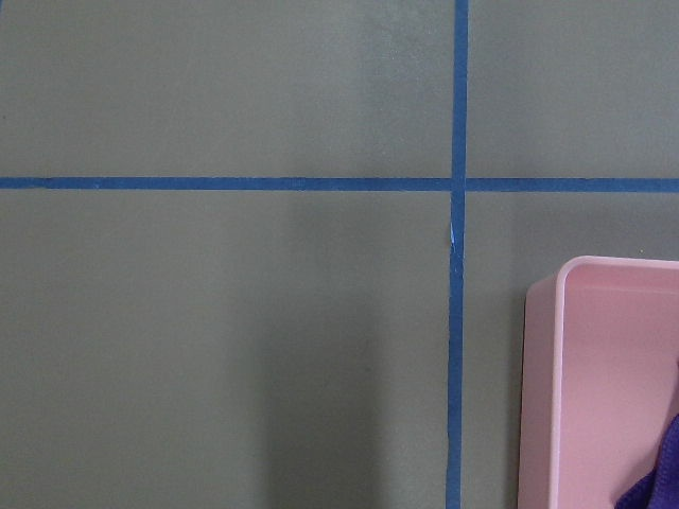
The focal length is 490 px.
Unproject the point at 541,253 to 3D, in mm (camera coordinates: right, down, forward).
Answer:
(146, 1, 356)

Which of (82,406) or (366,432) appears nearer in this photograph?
(366,432)

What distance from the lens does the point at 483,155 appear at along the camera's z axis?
1.205 ft

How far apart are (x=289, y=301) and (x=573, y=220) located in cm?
21.8

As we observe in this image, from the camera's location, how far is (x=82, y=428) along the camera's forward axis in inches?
15.25

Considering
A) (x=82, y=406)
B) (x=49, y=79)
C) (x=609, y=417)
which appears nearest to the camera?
(x=609, y=417)

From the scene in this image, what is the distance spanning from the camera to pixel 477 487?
34.8cm

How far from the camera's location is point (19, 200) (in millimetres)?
412

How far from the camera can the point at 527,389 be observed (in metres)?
0.32

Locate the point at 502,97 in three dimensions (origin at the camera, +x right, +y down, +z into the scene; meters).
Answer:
(0.121, -0.117, 0.369)

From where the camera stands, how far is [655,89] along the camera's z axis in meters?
0.35

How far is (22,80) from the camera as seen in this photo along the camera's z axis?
42.2 cm

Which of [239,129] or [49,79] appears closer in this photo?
[239,129]

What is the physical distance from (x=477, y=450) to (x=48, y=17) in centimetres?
49.9

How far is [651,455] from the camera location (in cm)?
33.1

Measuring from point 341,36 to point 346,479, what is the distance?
339 mm

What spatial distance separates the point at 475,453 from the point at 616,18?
0.34 metres

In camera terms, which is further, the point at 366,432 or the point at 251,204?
the point at 251,204

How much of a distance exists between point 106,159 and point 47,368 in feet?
0.58

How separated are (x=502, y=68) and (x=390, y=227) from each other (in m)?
0.15

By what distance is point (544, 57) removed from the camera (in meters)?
0.37

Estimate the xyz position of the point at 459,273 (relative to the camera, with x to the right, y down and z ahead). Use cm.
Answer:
(8.8, 1.5, 36.2)

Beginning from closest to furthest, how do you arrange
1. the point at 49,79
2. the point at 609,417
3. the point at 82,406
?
the point at 609,417
the point at 82,406
the point at 49,79
